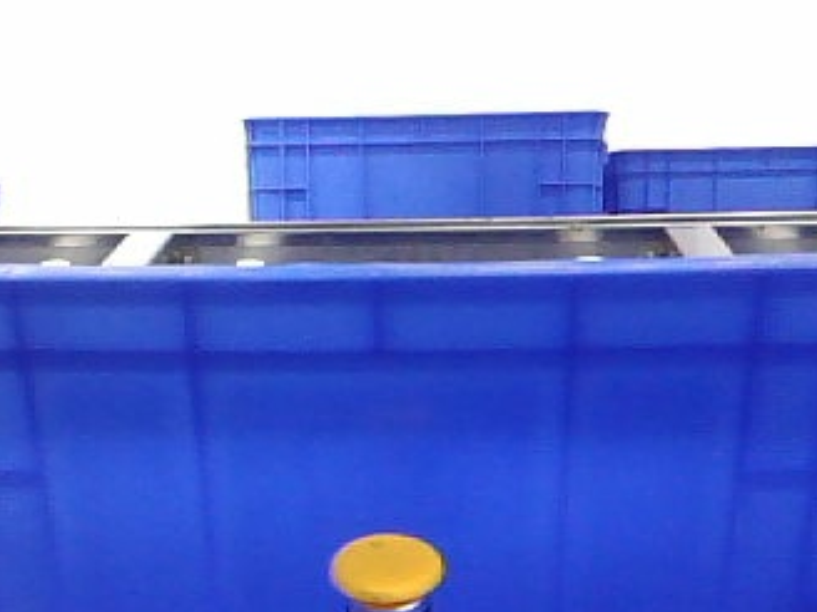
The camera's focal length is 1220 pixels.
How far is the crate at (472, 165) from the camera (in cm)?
128.6
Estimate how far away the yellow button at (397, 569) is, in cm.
40.3
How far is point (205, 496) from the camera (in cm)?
46.7
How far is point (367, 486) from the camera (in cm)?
45.9
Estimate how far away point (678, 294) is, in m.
0.420
